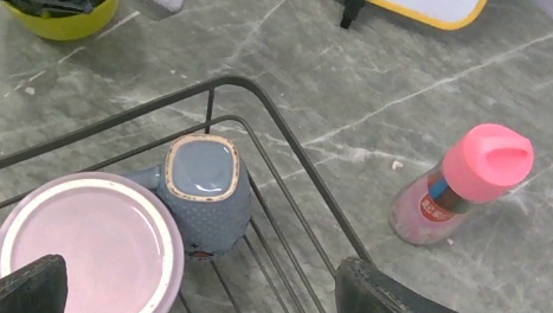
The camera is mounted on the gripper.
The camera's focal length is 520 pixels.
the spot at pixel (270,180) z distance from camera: 0.424 m
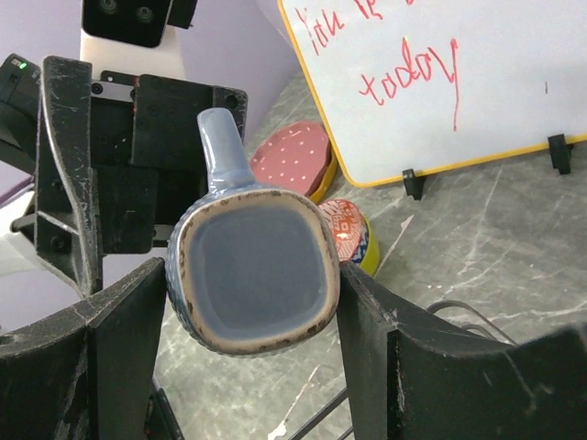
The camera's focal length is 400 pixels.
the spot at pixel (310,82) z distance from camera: 0.523 m
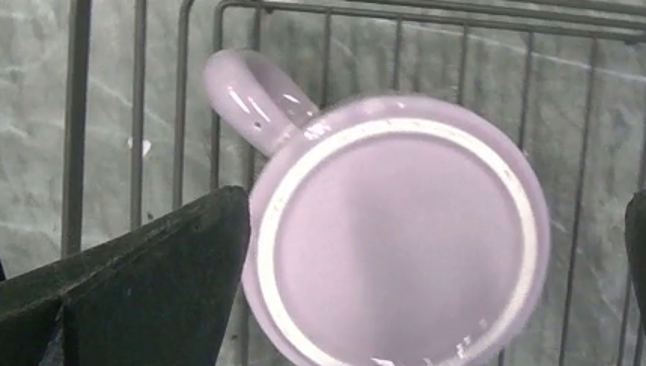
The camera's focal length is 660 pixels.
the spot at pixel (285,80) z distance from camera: 0.232 m
